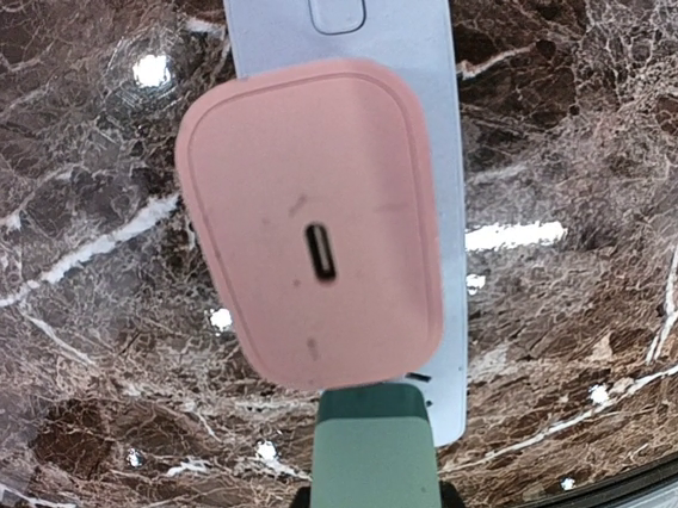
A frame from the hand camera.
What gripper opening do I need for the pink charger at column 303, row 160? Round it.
~3 cm
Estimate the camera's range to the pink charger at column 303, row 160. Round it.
~4 cm
